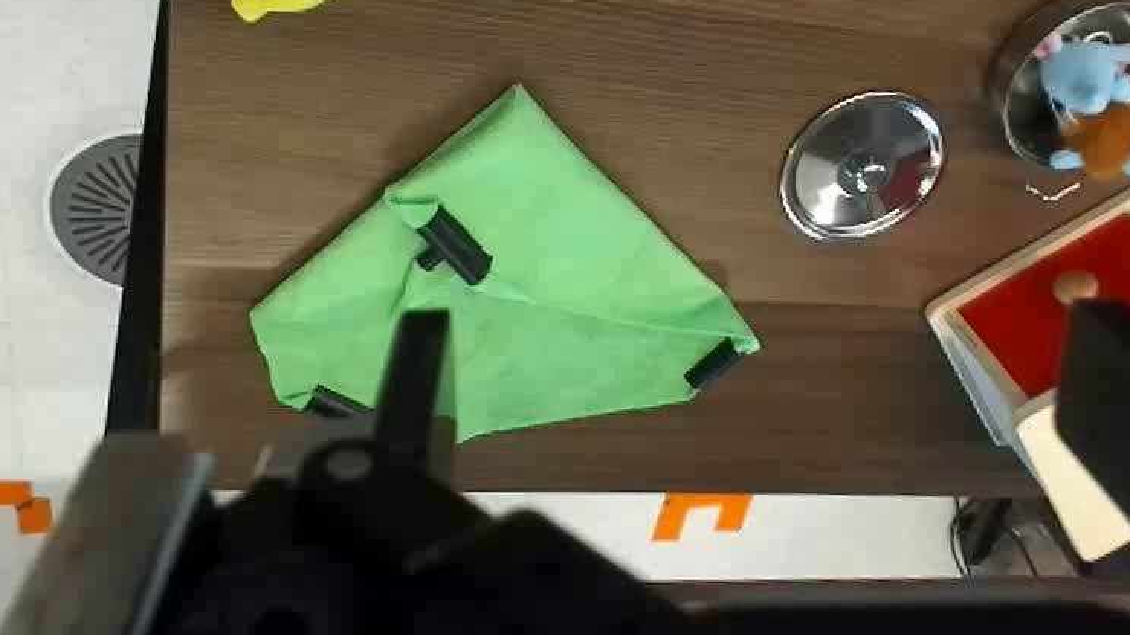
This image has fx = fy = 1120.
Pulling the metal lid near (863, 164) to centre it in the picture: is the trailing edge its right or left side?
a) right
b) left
a) right
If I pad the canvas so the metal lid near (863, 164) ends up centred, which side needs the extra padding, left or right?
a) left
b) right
b) right
